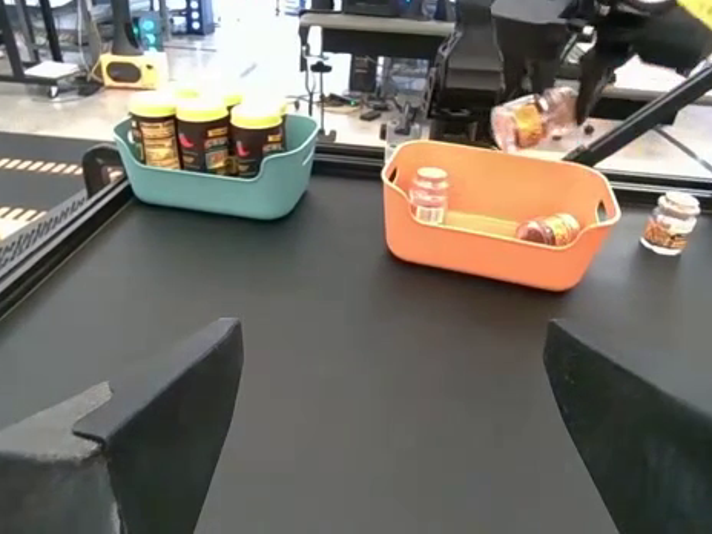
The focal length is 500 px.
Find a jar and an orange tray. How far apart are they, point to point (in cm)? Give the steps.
Jar: at (672, 220), depth ≈ 50.7 cm
Orange tray: at (508, 187), depth ≈ 53.9 cm
Gap across the image ≈ 16.4 cm
Depth gap = 53.9 − 50.7 = 3.2 cm
Total distance = √(gap across the image² + depth gap²) = √(16.4² + 3.2²) = 16.7 cm
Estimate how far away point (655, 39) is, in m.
0.317
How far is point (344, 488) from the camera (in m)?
0.277
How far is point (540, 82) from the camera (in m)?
0.389
